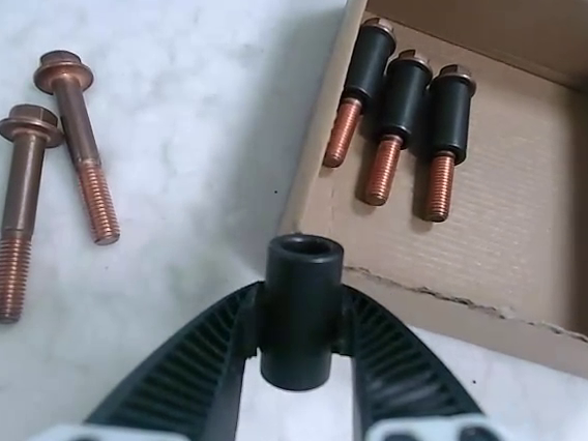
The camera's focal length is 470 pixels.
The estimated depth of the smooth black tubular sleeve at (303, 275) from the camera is 4.5in.
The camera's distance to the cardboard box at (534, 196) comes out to 8.3in.
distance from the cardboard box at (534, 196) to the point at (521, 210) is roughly 0.5in
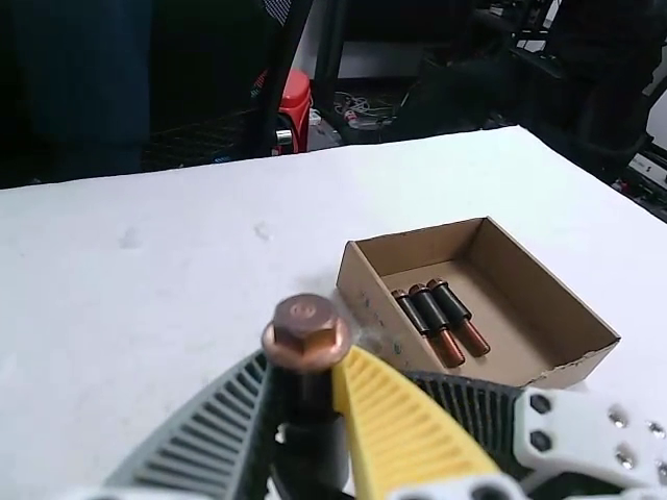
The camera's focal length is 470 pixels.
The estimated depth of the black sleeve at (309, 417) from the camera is 4.7in.
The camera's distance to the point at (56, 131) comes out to 19.8in.
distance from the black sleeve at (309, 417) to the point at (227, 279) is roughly 10.9in
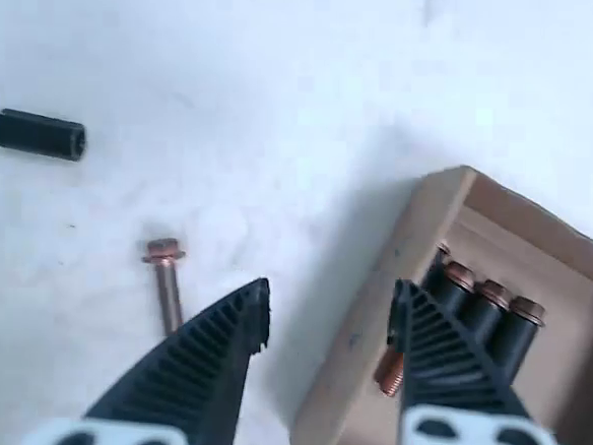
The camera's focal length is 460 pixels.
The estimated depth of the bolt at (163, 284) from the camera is 8.4in.
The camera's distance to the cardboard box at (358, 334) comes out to 8.0in.
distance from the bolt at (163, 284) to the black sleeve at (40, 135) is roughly 3.3in
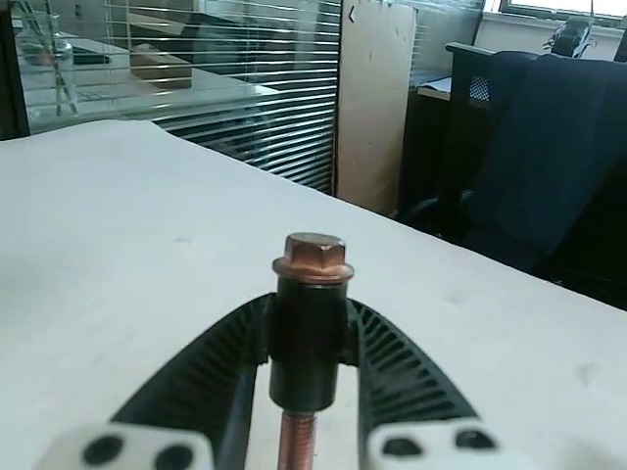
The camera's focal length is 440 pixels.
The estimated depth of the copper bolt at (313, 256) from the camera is 4.6in.
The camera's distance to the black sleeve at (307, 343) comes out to 4.7in.
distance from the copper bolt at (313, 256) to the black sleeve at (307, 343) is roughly 0.9in
